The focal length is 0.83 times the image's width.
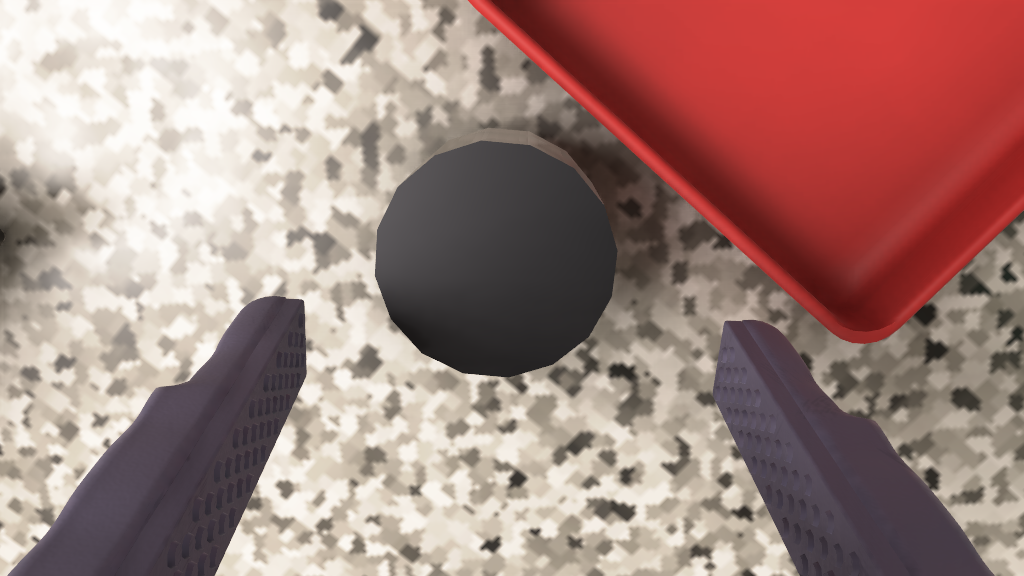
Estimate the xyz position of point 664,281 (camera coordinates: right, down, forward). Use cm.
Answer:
(3.6, -0.2, 20.1)

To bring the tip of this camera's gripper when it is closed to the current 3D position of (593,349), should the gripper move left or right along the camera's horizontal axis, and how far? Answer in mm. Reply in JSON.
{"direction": "right", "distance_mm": 19}

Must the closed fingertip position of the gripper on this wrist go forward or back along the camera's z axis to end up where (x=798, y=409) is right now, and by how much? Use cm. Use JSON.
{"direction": "back", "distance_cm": 3.5}

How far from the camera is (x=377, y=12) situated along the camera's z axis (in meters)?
0.186

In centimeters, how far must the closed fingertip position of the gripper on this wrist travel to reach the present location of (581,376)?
4.4

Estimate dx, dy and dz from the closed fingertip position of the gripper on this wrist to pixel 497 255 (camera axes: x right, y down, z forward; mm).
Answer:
(-3, -18, -1)

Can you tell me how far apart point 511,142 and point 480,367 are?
0.150ft

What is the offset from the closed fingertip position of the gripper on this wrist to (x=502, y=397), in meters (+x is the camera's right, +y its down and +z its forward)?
(-0.003, 0.015, 0.041)

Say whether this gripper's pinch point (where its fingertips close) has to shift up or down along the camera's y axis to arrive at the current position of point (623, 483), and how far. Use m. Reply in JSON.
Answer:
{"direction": "down", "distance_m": 0.038}

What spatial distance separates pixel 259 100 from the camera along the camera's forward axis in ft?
0.627

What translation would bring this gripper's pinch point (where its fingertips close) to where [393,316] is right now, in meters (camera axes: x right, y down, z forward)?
(-0.024, -0.006, 0.002)

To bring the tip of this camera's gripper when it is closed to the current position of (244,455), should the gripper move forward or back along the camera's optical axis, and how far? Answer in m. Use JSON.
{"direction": "back", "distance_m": 0.042}

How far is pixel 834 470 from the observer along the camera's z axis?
117 millimetres

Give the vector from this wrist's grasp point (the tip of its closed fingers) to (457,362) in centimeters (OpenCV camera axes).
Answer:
(-1.1, 0.3, 0.5)

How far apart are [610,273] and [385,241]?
45 millimetres

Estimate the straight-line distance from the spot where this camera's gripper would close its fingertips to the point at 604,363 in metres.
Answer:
0.045

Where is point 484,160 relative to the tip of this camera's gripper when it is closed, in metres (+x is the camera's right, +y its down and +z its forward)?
(-0.006, -0.036, -0.006)

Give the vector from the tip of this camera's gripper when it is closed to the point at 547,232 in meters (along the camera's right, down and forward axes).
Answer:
(0.007, -0.023, -0.002)

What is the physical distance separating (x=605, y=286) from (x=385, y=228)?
4.5cm

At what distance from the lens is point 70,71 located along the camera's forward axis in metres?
0.190
